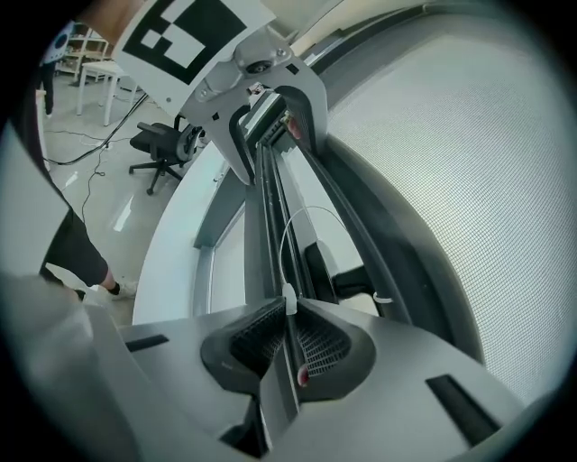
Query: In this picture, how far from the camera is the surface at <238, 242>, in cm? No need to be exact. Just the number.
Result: 54
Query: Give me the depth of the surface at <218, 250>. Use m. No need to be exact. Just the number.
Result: 0.69
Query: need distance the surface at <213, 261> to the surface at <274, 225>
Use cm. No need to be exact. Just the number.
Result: 71
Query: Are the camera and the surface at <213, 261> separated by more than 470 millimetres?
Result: yes
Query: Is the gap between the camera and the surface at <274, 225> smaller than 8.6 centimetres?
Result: no
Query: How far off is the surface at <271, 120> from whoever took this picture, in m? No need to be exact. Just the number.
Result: 0.32
